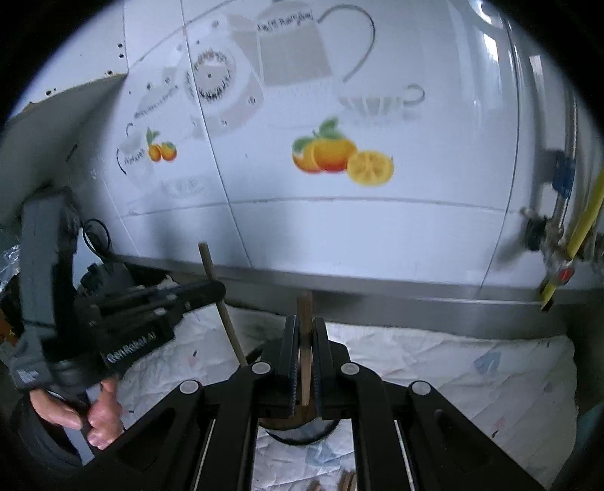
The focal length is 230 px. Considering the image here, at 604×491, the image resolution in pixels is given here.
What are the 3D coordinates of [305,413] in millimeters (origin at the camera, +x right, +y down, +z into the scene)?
(2, 136, 175)

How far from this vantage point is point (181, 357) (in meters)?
0.353

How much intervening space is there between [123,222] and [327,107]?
479 mm

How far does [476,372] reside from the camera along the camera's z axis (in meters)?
0.231

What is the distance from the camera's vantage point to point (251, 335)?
1.232ft

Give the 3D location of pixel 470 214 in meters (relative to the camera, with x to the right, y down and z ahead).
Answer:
(0.174, -0.048, 0.192)

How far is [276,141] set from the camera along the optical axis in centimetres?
21.2

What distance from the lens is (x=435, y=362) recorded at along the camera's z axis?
10.21 inches

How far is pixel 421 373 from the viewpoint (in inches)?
10.55

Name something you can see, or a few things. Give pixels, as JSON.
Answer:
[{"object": "flat wooden utensil handle", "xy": [305, 308]}]

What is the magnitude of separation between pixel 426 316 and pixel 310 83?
0.958 ft

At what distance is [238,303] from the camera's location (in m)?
0.369

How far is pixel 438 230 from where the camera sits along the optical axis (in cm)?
21.8

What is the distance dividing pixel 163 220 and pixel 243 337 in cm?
24.8

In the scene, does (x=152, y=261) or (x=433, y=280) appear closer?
(x=433, y=280)

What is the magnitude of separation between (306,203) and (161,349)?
1.282 ft

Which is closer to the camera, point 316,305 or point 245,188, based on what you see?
point 245,188

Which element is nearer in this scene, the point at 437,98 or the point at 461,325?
the point at 437,98
